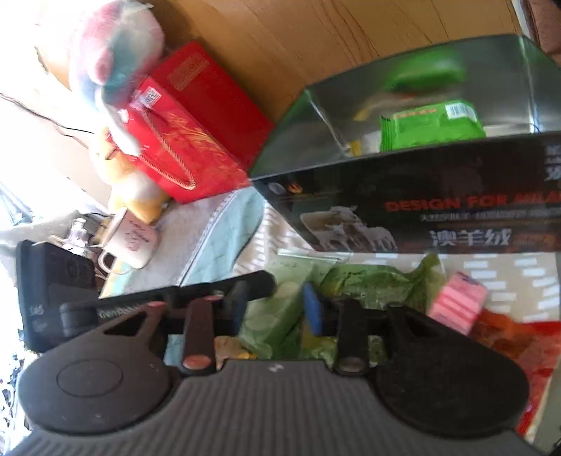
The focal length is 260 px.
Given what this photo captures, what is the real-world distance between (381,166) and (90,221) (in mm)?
811

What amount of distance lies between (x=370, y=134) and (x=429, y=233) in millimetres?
130

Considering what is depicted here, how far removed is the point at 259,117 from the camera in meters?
0.342

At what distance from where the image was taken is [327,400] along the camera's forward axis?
0.044 m

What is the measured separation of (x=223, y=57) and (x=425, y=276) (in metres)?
0.333

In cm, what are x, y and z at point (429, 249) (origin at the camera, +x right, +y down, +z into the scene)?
(9.0, 1.4, 13.2)

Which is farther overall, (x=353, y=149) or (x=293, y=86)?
(x=293, y=86)

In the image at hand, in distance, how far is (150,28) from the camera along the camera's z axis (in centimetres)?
21.5

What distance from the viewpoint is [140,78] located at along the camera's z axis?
0.240 meters

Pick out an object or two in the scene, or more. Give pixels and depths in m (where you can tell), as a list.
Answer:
- red packet (508,336)
- plush toy (115,45): 0.191 m
- box (420,196): 0.105 m
- bright green snack packet (431,124): 0.138 m
- pink bar (455,303): 0.088 m
- gift bag (196,119): 0.271 m

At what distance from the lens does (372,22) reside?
0.633 feet

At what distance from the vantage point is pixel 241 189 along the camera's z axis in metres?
0.345

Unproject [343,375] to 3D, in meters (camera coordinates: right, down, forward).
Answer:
(0.016, 0.035, 0.053)

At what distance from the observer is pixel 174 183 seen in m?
0.405

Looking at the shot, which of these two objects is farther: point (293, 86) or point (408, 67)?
point (293, 86)

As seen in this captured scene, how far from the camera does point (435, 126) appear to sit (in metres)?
0.136

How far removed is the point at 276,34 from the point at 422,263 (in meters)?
0.275

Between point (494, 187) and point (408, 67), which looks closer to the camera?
point (494, 187)
